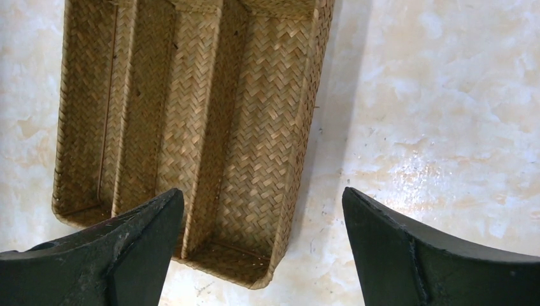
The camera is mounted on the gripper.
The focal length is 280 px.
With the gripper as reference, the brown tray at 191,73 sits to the left.
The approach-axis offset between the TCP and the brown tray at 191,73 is 18.6 centimeters.
